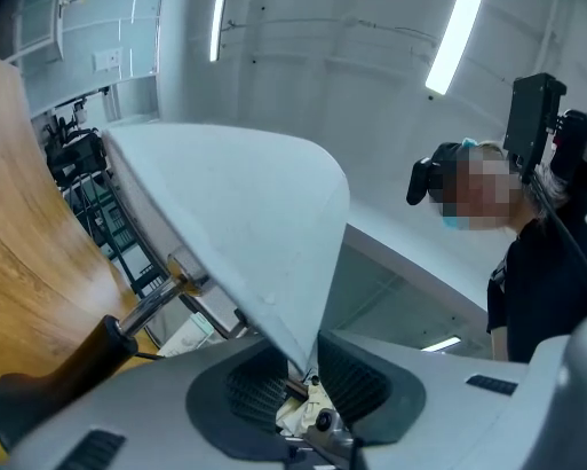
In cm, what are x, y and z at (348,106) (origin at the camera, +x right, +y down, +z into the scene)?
(72.2, -181.6, 203.6)

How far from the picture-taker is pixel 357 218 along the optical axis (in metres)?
1.522

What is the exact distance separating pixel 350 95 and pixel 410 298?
3.476 meters

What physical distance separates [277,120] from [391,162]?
202.4 centimetres

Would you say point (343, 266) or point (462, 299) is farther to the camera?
point (343, 266)

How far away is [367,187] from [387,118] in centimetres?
98.8

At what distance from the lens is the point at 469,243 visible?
1.477 meters

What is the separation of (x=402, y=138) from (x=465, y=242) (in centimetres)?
153.7

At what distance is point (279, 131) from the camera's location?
9.264 feet

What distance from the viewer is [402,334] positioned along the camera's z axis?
10.208 feet

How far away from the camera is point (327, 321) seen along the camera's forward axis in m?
4.147

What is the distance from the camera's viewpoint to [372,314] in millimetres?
3371

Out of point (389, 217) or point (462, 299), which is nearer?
point (462, 299)

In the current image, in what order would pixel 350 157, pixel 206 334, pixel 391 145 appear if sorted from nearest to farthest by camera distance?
1. pixel 206 334
2. pixel 391 145
3. pixel 350 157

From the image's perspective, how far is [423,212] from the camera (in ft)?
5.776

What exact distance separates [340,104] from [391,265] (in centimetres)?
226.4

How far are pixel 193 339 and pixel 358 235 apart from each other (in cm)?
136.3

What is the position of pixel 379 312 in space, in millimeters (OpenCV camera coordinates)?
(1837, 1676, 3237)

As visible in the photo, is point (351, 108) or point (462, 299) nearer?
point (462, 299)

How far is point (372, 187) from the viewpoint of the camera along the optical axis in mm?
1983

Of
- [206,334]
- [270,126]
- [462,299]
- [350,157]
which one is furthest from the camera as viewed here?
[270,126]

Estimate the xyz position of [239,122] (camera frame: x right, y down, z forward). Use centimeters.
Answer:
(-108.3, -220.7, 304.5)

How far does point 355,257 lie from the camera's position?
2707mm
